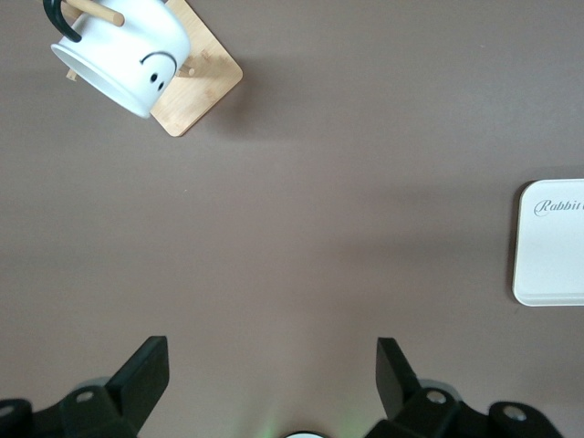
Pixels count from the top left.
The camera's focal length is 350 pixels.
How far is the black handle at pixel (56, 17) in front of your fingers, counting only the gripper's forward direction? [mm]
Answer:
About 124 millimetres
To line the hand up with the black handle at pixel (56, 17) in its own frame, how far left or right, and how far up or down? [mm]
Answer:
173 millimetres left; 210 millimetres up
